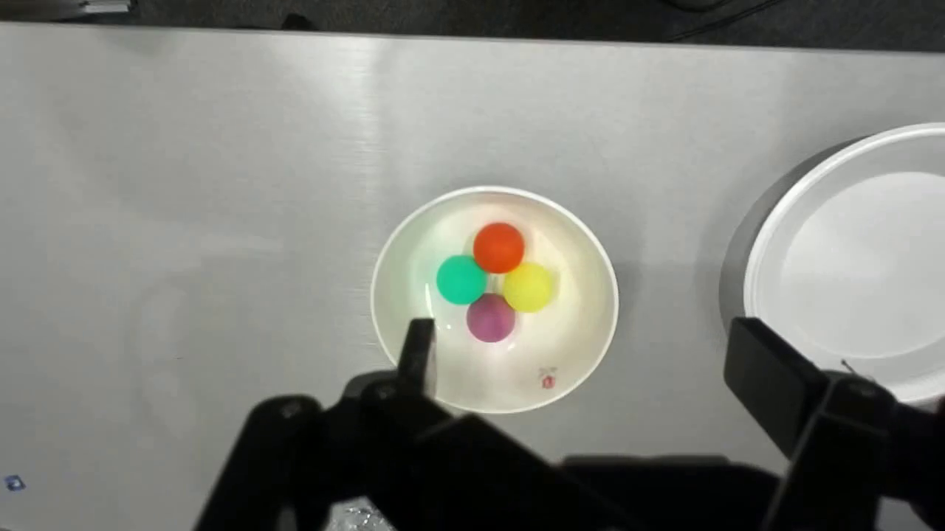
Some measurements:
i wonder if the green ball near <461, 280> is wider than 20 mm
Yes
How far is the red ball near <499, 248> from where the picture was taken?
Around 403 mm
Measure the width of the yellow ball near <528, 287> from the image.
Around 42 mm
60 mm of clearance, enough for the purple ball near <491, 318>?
Yes
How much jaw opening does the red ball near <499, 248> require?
Around 39 mm
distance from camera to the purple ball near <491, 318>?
Around 425 mm
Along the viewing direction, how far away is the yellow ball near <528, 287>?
Around 413 mm
